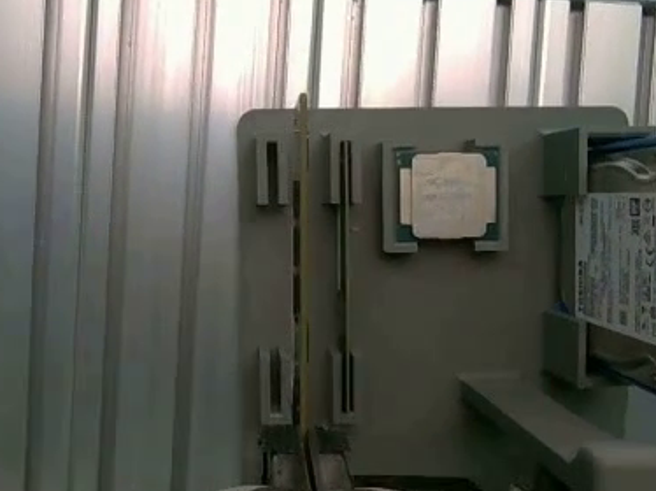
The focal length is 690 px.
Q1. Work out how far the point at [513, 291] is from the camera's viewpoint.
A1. 37.9 cm.

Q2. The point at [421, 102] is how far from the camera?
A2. 37.5 cm.

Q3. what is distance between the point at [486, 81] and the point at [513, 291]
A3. 11.3 cm.

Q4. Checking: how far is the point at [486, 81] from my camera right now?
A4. 37.9 cm.

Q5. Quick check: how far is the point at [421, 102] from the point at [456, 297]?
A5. 10.5 cm.

